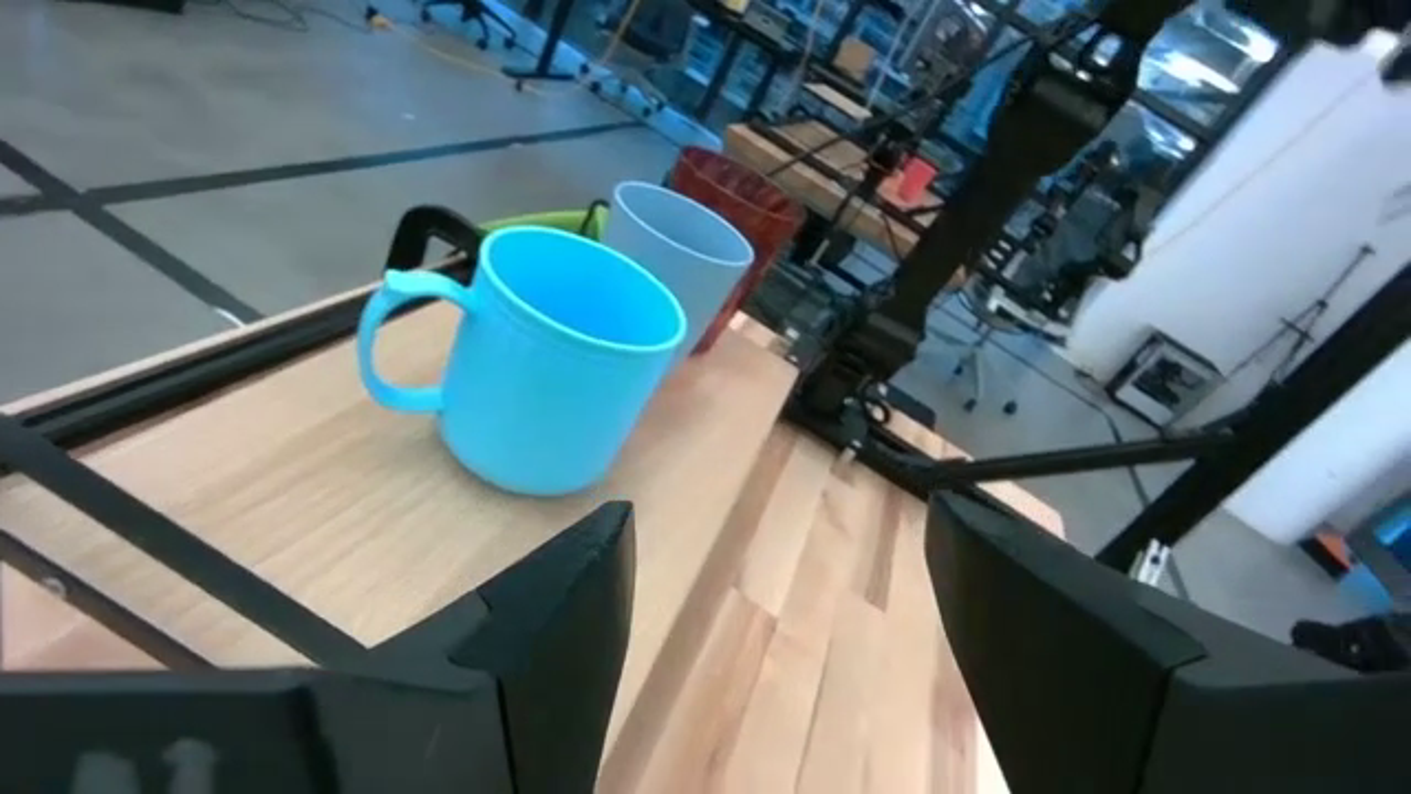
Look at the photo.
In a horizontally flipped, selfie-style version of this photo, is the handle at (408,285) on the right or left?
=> right
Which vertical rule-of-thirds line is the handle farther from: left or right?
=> right
